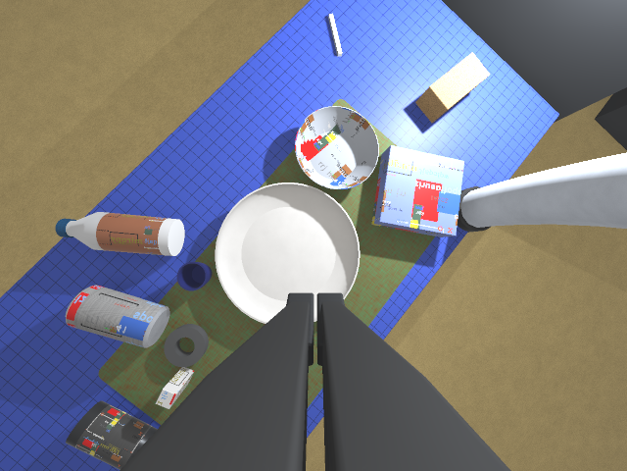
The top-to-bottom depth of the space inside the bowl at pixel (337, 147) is 3.7 cm.
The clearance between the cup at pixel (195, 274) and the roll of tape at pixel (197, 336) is 6.8 cm.
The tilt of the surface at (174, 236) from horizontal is 90°.
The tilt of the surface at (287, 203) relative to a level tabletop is 16°.
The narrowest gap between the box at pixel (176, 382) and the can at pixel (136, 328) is 6.1 cm.
